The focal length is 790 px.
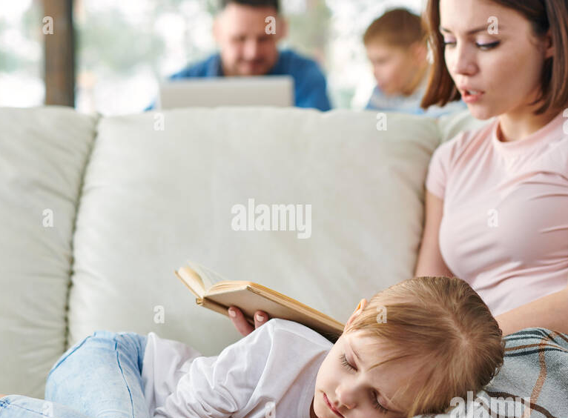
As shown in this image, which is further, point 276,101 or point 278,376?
point 276,101

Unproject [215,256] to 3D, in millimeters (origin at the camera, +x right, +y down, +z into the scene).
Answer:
(-135, 94, 1555)

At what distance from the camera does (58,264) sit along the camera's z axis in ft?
5.29

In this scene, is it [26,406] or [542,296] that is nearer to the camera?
[26,406]

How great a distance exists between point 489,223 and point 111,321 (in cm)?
74

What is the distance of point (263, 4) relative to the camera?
3030 millimetres

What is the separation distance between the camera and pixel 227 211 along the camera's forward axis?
159 centimetres

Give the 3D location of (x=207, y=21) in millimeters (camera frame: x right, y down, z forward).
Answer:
(-373, -913, 3927)

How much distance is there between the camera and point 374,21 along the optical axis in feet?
9.96

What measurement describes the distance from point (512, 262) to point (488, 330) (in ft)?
1.30

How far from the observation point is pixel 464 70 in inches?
57.5

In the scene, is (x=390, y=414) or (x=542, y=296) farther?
(x=542, y=296)

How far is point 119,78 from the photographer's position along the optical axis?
12.8ft

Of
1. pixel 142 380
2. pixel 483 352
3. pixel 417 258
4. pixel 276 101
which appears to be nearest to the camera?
pixel 483 352

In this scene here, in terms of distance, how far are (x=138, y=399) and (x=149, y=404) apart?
107 mm

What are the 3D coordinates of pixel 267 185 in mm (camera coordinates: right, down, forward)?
(-34, -47, 1616)

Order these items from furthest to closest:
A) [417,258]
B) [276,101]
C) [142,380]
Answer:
[276,101]
[417,258]
[142,380]

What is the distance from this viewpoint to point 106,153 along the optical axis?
172 cm

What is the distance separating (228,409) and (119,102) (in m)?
2.93

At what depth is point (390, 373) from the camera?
1049 mm

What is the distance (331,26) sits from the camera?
3.89 m

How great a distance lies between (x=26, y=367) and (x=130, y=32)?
2.69 metres

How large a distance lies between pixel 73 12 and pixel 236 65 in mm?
1264
